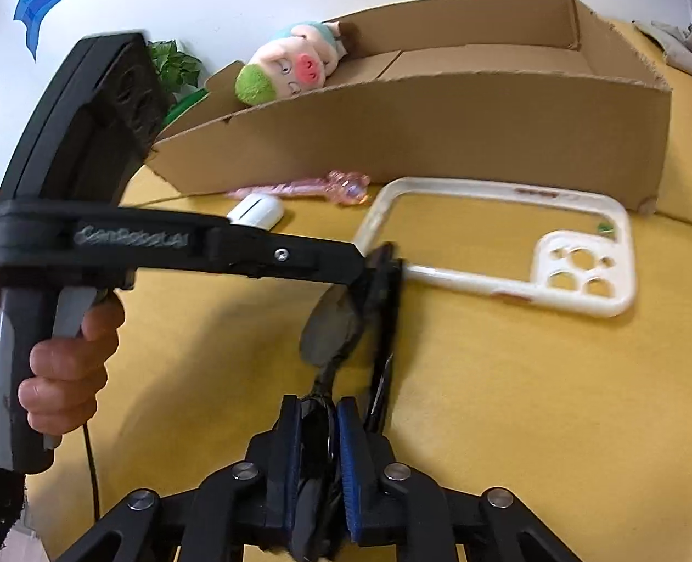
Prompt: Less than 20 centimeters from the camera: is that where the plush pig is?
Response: No.

